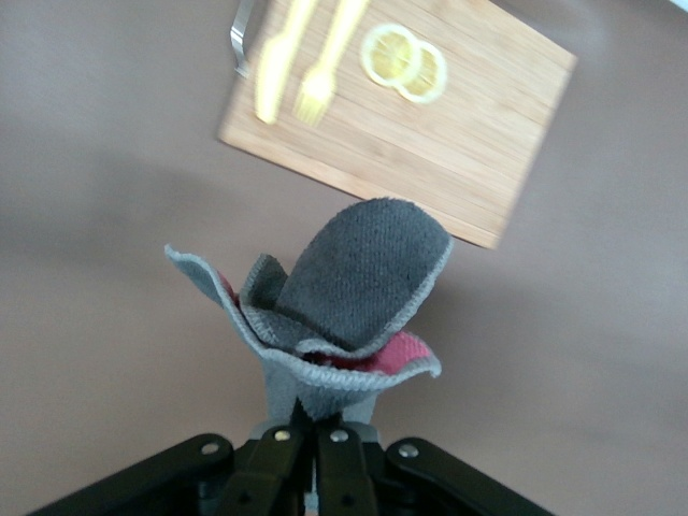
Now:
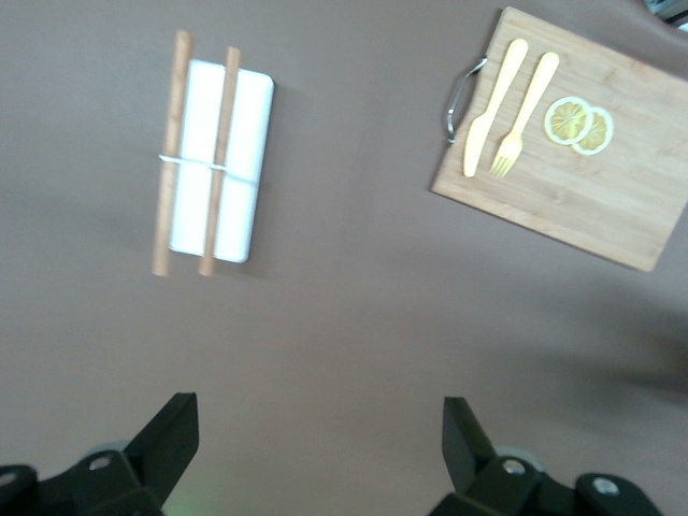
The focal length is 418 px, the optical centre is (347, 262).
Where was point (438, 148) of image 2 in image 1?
[223, 81]
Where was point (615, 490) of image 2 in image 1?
on the gripper
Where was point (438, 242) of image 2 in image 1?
[233, 211]
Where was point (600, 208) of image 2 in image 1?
[435, 170]
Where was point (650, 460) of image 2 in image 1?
[499, 459]
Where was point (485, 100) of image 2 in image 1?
[281, 17]
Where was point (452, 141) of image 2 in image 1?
[240, 71]
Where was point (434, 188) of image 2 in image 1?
[223, 137]
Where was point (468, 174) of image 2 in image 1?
[266, 119]
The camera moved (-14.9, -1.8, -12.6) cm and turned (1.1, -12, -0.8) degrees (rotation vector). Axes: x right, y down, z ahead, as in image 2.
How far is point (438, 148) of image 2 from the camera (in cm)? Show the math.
Same point in image 1: (223, 81)
Lens distortion: small
With the camera's turn undone = (223, 81) rotated by (-1.1, 12, 0.8) degrees = (317, 96)
Parallax in x = 317 - 438 = -121 px
Pixels from centre = 317 - 347 = -30 px
Depth = (focal length · move right - pixels from centre · move ahead) / parallax = (418 · (-14.9) - (-30) · (-12.6)) / (-121) = (-6228.2 - 378) / (-121) = -6606.2 / (-121) = 54.6 cm
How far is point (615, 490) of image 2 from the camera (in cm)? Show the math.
Same point in image 1: it moves with the camera, so can't triangulate
Depth ≈ 9.3 cm
